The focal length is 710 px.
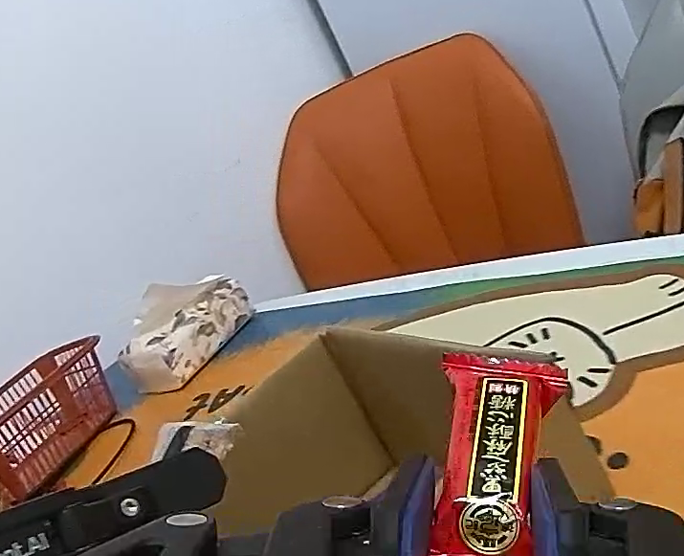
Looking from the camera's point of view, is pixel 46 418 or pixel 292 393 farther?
pixel 46 418

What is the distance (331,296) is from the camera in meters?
0.757

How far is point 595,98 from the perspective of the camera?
1078mm

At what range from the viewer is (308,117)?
4.051 ft

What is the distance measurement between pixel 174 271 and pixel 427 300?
55.6cm

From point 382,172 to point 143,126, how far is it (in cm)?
40.2

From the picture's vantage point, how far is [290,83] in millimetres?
1261

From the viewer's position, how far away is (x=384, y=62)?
49.62 inches

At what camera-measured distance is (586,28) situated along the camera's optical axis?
1.029 meters

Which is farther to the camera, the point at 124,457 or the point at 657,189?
the point at 657,189

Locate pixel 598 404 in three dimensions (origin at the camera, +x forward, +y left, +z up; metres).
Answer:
(0.382, -0.144, -0.072)

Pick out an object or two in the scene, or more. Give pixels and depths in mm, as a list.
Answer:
- upright red foil-wrapped snack (492,480): 122 mm
- cardboard box (364,405): 393 mm

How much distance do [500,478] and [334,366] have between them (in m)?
0.267

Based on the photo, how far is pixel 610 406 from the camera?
375mm

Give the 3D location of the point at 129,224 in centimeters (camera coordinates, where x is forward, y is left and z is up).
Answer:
(102.6, 31.6, 7.9)

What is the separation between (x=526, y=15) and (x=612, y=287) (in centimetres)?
73.3

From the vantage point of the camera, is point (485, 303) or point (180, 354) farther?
point (180, 354)

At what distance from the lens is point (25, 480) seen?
0.646m
